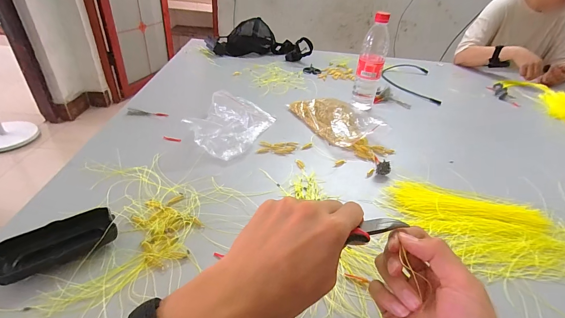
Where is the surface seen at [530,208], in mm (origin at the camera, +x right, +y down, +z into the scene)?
(401, 80, 447)

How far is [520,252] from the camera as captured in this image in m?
0.384

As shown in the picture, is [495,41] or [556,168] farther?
[495,41]

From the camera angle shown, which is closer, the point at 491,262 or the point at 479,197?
the point at 491,262

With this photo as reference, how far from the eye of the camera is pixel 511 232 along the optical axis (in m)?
0.411

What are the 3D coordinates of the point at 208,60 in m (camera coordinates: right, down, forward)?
(-0.241, -0.323, 0.902)

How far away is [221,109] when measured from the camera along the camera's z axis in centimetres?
58.2

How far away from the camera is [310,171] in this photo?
489 mm

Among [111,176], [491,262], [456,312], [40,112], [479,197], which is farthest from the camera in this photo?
[40,112]

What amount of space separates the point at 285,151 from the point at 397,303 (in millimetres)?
344

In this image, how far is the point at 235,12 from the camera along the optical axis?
68.30 inches

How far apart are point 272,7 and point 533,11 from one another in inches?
50.54

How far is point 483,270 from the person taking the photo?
1.177 ft

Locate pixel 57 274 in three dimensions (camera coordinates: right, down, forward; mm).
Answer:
(-237, 121, 291)

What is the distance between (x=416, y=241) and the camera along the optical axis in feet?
0.756

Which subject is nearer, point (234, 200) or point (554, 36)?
point (234, 200)

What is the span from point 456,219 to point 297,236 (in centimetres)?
33.0

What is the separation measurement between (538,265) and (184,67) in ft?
2.881

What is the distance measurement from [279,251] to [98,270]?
0.732 feet

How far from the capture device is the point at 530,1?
3.535 ft

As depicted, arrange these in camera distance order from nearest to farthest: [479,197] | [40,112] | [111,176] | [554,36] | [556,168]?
[111,176] → [479,197] → [556,168] → [554,36] → [40,112]

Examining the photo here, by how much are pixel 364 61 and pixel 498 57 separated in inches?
28.54

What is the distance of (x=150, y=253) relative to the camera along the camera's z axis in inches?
12.75
